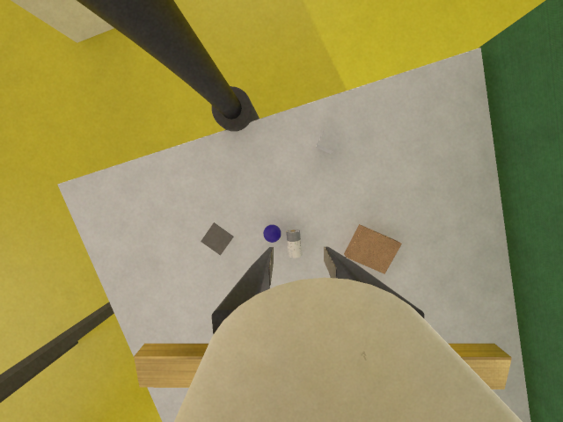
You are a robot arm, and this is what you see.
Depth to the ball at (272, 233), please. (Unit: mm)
452 mm
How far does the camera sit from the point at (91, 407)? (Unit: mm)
1569 mm
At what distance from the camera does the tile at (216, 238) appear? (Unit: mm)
501 mm
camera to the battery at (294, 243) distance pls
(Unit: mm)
463 mm
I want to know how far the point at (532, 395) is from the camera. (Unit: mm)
543 mm
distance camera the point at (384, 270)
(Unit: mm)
470 mm
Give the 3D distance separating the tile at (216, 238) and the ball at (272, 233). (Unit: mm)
151 mm
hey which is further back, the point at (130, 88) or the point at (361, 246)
The point at (130, 88)
